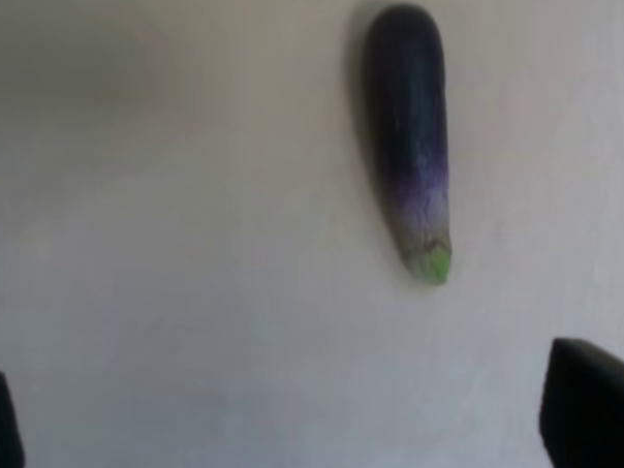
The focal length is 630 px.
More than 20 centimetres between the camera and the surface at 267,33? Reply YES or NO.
YES
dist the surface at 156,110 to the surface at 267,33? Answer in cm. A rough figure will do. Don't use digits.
eight centimetres
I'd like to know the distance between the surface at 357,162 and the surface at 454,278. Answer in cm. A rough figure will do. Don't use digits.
nine centimetres
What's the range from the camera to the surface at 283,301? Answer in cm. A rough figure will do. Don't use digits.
thirty-seven centimetres
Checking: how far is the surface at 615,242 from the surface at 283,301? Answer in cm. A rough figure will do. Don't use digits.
twenty-one centimetres
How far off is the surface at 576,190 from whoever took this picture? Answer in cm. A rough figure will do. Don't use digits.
thirty-eight centimetres
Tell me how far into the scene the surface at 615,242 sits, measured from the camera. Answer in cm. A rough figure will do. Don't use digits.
thirty-nine centimetres
